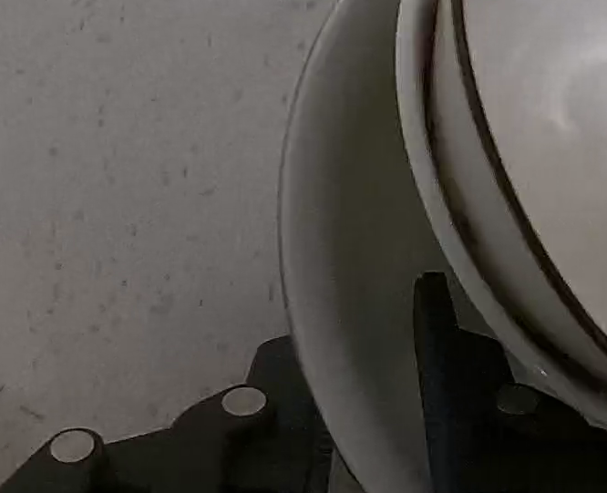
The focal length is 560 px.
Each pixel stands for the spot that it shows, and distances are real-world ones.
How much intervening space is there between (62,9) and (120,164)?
52 mm

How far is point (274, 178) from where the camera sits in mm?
143

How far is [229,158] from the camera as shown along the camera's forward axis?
0.143 m

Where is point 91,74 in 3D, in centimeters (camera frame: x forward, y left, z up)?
(14.2, 6.0, 4.5)

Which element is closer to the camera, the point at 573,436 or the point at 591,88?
the point at 573,436

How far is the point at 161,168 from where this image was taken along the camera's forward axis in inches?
5.56

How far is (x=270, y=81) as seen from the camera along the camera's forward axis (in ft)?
0.479

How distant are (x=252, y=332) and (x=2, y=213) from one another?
7.4 cm

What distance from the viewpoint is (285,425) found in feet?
0.258

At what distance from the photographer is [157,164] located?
0.141 metres

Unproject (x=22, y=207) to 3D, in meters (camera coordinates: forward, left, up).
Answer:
(0.137, 0.075, 0.008)

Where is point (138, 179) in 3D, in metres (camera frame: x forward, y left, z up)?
(0.140, 0.043, 0.016)

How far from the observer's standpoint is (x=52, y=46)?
14.2cm

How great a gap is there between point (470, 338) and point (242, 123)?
8.6 centimetres

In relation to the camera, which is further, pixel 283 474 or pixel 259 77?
pixel 259 77

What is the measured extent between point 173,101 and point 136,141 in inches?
0.58

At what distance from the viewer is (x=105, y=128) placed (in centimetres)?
14.1

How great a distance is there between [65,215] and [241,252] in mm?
48

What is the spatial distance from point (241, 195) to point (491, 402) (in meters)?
0.087

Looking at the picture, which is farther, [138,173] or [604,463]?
[138,173]

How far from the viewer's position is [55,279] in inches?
5.34
